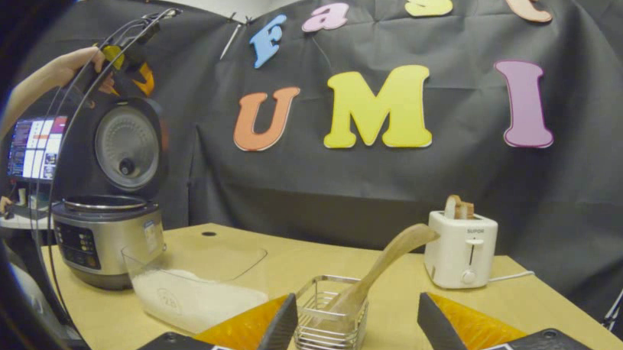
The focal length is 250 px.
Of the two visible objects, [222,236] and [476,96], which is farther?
[222,236]

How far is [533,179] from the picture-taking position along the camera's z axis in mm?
502

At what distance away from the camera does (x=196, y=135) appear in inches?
47.30

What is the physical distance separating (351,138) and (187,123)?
87.5 cm

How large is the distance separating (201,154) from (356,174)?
2.685 ft

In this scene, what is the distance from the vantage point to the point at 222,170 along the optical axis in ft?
3.590

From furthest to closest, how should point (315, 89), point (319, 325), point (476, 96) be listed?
point (315, 89)
point (476, 96)
point (319, 325)

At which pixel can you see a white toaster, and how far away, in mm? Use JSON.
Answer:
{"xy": [462, 250], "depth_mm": 410}

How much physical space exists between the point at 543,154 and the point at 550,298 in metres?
0.456

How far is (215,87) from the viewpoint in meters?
1.233

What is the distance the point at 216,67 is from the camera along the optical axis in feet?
4.059

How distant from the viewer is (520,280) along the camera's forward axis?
0.386 metres

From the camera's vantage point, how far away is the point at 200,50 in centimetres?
115.6

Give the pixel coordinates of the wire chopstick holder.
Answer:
(330, 327)

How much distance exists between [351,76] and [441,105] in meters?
0.343

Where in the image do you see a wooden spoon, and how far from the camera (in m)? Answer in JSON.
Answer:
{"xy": [387, 261], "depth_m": 0.247}

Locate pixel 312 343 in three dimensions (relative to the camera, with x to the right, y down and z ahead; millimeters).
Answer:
(-8, 219, 229)

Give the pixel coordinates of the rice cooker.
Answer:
(106, 238)

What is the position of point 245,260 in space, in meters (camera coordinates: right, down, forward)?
(-0.185, 0.254, 0.624)

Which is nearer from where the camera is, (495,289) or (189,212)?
(495,289)

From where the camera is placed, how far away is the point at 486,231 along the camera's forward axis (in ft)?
1.299
